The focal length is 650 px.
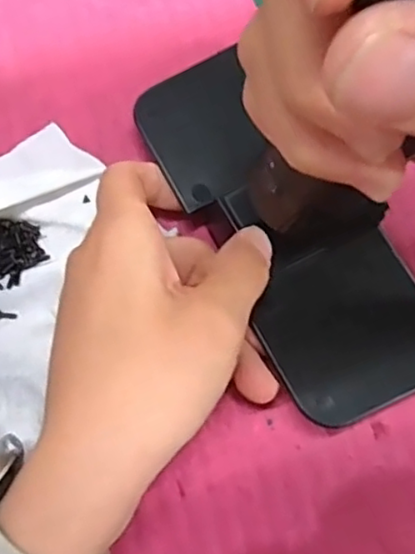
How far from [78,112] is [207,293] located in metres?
0.128

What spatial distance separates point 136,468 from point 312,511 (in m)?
0.100

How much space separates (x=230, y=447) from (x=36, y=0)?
0.226 meters

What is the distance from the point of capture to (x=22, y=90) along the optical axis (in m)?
0.292

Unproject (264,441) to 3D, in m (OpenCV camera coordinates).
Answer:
(0.022, 0.064, 0.268)

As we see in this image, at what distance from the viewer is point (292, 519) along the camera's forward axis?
0.264 m

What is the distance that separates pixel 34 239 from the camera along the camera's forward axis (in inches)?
10.71

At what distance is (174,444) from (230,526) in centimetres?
7.7

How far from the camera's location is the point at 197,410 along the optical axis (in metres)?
0.202

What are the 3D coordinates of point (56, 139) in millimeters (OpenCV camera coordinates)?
(-69, -63, 286)

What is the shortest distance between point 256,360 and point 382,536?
0.083 m

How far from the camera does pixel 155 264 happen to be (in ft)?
0.701

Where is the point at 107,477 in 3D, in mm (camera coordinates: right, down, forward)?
(-30, 58, 193)

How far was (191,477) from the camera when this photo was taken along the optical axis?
0.262 m

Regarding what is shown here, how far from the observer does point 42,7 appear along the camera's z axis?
0.301 metres

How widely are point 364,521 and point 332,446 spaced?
0.095ft

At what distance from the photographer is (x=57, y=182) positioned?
0.273 m

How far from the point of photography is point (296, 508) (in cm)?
26.5
